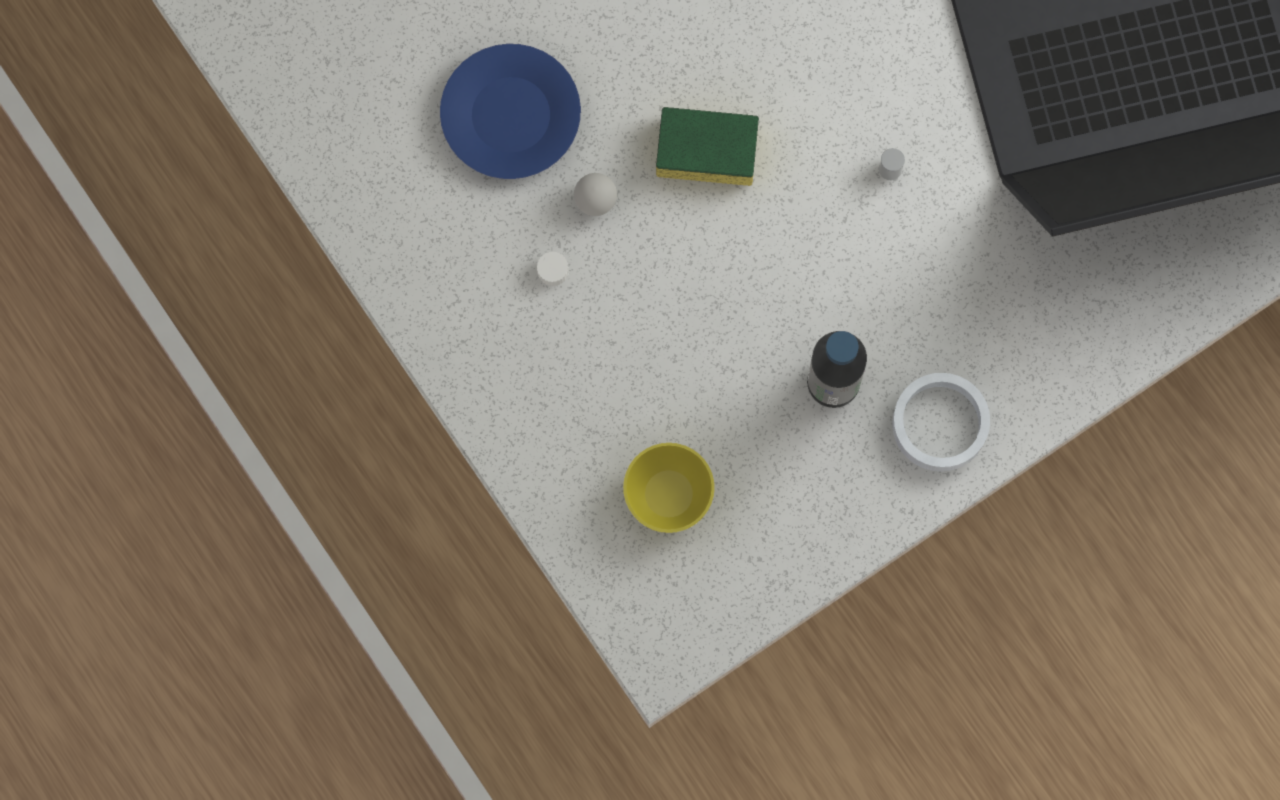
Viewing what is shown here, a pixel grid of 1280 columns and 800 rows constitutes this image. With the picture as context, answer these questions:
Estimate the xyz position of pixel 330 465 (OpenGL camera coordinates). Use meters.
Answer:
(-0.383, -0.081, -4.075)

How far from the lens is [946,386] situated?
3.238 meters

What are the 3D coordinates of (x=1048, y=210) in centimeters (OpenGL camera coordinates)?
(38.8, 18.0, -312.7)

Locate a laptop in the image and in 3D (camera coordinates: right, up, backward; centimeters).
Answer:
(1125, 102), at (48.5, 29.7, -328.8)

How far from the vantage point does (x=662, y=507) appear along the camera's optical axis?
10.547 ft

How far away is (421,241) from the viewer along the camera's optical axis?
10.746 ft

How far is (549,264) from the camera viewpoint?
3252 millimetres

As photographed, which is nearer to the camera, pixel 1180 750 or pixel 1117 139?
pixel 1117 139

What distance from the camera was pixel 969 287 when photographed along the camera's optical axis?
326.3cm

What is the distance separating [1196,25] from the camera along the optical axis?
3305 mm

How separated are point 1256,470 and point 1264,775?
0.376m

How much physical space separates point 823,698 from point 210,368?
2.832 ft

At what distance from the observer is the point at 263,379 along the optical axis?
161.34 inches

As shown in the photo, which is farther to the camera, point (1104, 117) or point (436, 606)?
point (436, 606)

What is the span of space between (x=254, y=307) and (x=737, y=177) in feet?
3.414

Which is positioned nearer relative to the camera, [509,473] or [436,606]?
[509,473]

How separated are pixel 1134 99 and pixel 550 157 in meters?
0.586

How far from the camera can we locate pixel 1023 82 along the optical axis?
3293 millimetres
